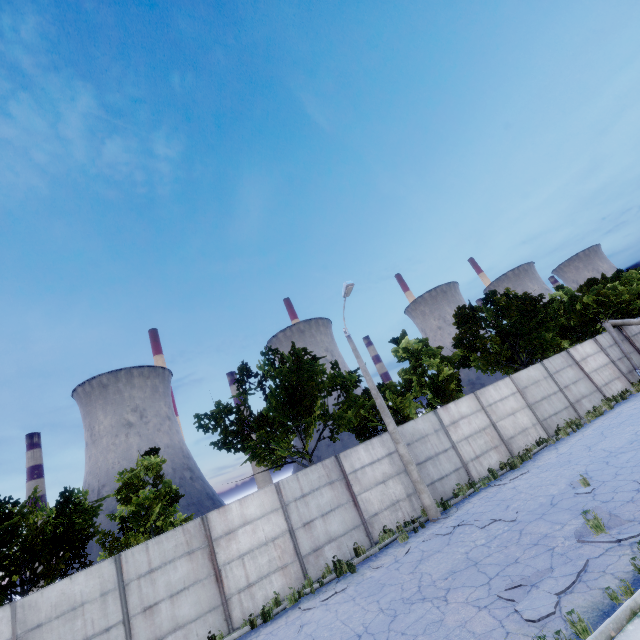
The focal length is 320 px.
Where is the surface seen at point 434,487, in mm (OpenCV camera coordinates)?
(5283, 7729, 14766)

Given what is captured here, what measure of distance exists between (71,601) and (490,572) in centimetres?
1271

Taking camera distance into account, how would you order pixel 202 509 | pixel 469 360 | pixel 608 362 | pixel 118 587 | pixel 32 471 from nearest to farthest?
pixel 118 587 < pixel 608 362 < pixel 469 360 < pixel 202 509 < pixel 32 471

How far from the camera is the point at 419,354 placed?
21.4m

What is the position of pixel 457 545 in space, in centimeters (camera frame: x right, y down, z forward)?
(421, 690, 979)

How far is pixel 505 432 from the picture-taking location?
17.0 m

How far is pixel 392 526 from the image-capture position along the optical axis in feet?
44.6

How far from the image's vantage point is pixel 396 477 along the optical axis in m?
14.6

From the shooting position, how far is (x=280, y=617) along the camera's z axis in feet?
34.0

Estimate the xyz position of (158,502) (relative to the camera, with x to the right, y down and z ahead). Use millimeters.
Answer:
(-7838, 8858, 15531)

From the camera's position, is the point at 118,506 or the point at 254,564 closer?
the point at 254,564

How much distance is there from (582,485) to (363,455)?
25.7 feet

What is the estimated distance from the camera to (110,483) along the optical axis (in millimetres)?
71375

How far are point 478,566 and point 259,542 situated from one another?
311 inches

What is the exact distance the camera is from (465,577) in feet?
25.9

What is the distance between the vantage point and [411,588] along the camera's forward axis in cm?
851

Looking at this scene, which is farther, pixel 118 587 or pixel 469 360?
pixel 469 360

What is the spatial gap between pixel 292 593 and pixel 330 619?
112 inches

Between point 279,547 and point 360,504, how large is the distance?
3.67 metres

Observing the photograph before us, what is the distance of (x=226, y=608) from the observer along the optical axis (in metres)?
11.1

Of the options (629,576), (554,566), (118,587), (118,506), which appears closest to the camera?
(629,576)

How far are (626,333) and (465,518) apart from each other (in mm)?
20991

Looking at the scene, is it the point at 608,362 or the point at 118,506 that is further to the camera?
the point at 608,362
